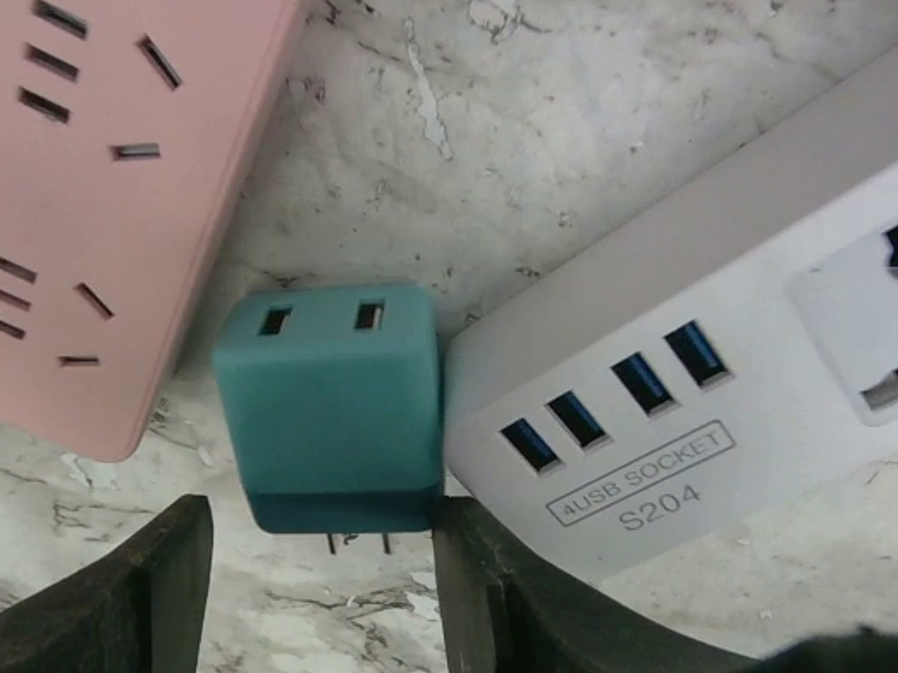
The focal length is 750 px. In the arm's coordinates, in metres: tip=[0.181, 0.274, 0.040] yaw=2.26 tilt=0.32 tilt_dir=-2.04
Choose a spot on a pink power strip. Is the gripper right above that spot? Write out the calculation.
Pink power strip: pixel (109, 100)
Going straight down, the gripper lands at: (325, 508)
Offset right in the picture: about -0.029 m
Offset up in the picture: about 0.077 m
Picture right, in the arm's axes = (cos(yaw), sin(yaw)) = (cos(2.26), sin(2.26)) = (-0.636, 0.772)
Picture up, in the arm's axes = (-sin(yaw), cos(yaw)) = (-0.772, -0.636)
Move = offset right * picture right + offset up * picture up = -0.029 * (-0.636, 0.772) + 0.077 * (-0.772, -0.636) = (-0.041, -0.071) m
Target = tip + move = (0.181, 0.274) + (-0.041, -0.071) = (0.140, 0.203) m
Distance to move = sqrt((-0.041)^2 + (-0.071)^2) = 0.082 m
Lined up (within 0.02 m)? 0.082 >= 0.02, so no
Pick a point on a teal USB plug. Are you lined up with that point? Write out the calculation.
Teal USB plug: pixel (325, 360)
Going straight down, the gripper lands at: (325, 508)
Offset right in the picture: about 0.002 m
Offset up in the picture: about 0.035 m
Picture right, in the arm's axes = (cos(yaw), sin(yaw)) = (cos(2.26), sin(2.26)) = (-0.636, 0.772)
Picture up, in the arm's axes = (-sin(yaw), cos(yaw)) = (-0.772, -0.636)
Move = offset right * picture right + offset up * picture up = 0.002 * (-0.636, 0.772) + 0.035 * (-0.772, -0.636) = (-0.028, -0.021) m
Target = tip + move = (0.181, 0.274) + (-0.028, -0.021) = (0.153, 0.253) m
Distance to move = sqrt((-0.028)^2 + (-0.021)^2) = 0.035 m
Lined up (within 0.02 m)? 0.035 >= 0.02, so no
